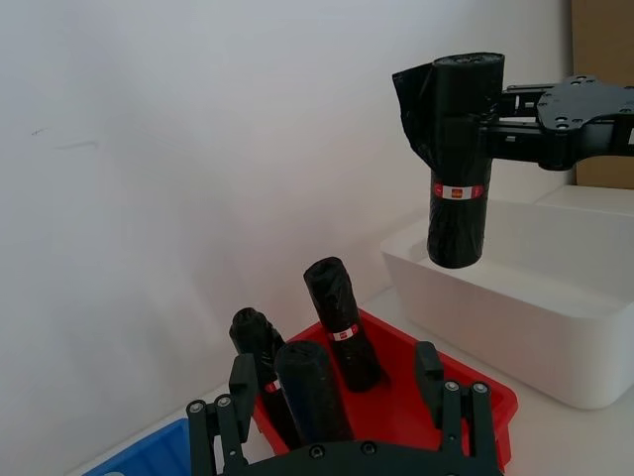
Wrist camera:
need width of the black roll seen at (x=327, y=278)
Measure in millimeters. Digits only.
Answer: 38
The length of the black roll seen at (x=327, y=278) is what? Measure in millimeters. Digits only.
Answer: 156
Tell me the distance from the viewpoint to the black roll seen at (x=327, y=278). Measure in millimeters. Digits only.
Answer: 393
